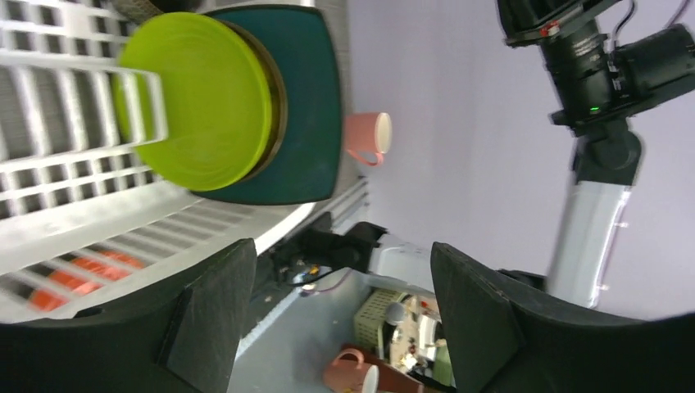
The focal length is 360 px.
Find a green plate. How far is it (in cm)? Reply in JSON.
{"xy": [184, 47], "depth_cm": 29.7}
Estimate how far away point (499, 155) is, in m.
0.770
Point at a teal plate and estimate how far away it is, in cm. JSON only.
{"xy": [297, 179], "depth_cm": 34.8}
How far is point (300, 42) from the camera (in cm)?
31.0
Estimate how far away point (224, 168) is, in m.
0.320
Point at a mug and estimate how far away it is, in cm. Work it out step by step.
Pixel: (351, 377)
Opposite edges: (324, 370), (378, 370)
Size in pixels = 378 - 324 = 54 px
Actual size ≈ 12.0 cm
Depth = focal length · actual size / size in pixels = 360 · 12.0 / 54 = 80.0 cm
